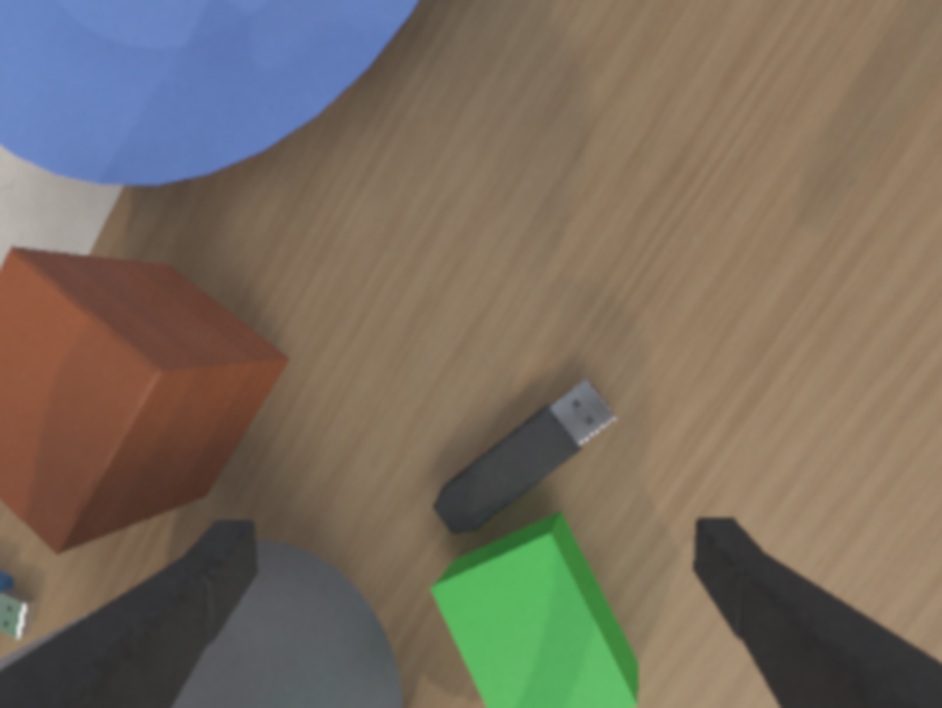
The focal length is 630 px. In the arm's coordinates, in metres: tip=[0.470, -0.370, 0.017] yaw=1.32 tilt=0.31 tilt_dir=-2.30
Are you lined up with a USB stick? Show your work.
USB stick: at (523, 459)
Where the gripper would land: (525, 483)
Error right in the image ≈ -0.001 m
Error up in the image ≈ 0.006 m
Image right, in the arm's axes = (cos(yaw), sin(yaw)) = (cos(1.32), sin(1.32)) = (0.248, 0.969)
Image up, in the arm's axes = (-sin(yaw), cos(yaw)) = (-0.969, 0.248)
Move = error right × image right + error up × image up = -0.001 × (0.248, 0.969) + 0.006 × (-0.969, 0.248) = (-0.006, 0.001) m
Target = tip + move = (0.470, -0.370) + (-0.006, 0.001) = (0.464, -0.369) m
Length of the move = √((-0.006)² + 0.001²) = 0.006 m
Lined up (within 0.02 m)? 0.006 < 0.02, so yes
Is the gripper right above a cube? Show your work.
Cube: at (98, 393)
Where the gripper would land: (525, 483)
Error right in the image ≈ -0.088 m
Error up in the image ≈ 0.024 m
Image right, in the arm's axes = (cos(yaw), sin(yaw)) = (cos(1.32), sin(1.32)) = (0.248, 0.969)
Image up, in the arm's axes = (-sin(yaw), cos(yaw)) = (-0.969, 0.248)
Move = error right × image right + error up × image up = -0.088 × (0.248, 0.969) + 0.024 × (-0.969, 0.248) = (-0.045, -0.079) m
Target = tip + move = (0.470, -0.370) + (-0.045, -0.079) = (0.425, -0.449) m
Length of the move = √((-0.045)² + (-0.079)²) = 0.091 m
Lined up (within 0.02 m)? 0.091 ≥ 0.02, so no
